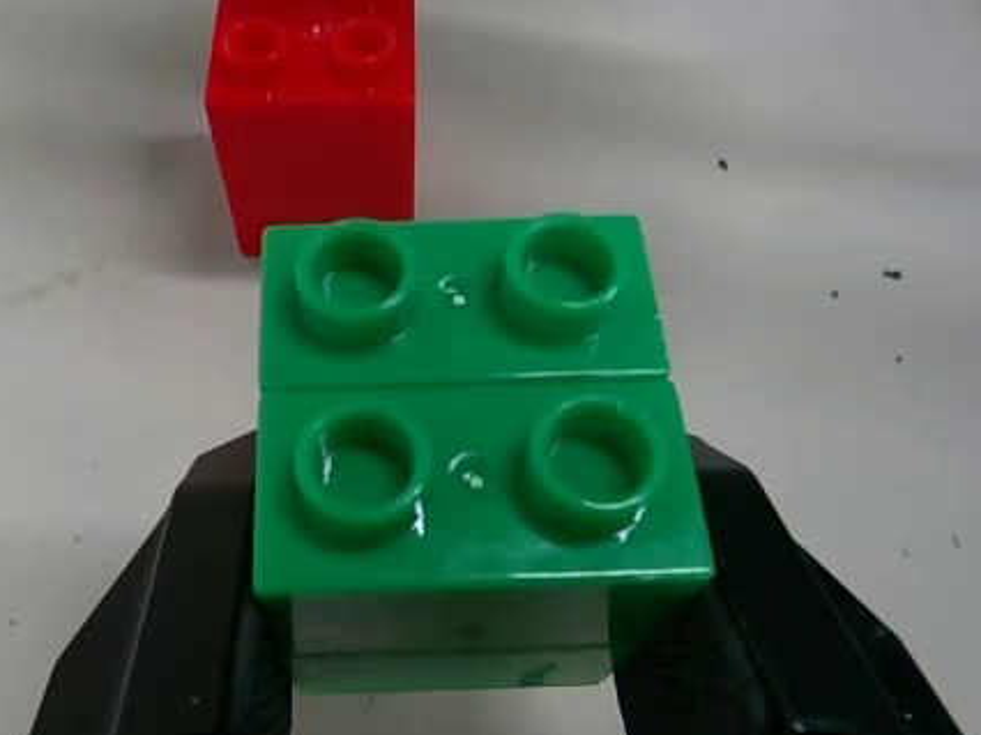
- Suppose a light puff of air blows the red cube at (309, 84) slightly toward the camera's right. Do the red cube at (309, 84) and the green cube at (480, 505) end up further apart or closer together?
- Closer together.
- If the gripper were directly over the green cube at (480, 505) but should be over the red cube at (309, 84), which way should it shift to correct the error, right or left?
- Left.
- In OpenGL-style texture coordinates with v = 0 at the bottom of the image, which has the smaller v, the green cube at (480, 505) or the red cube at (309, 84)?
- The green cube.
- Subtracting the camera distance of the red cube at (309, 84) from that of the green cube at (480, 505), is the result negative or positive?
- Negative.
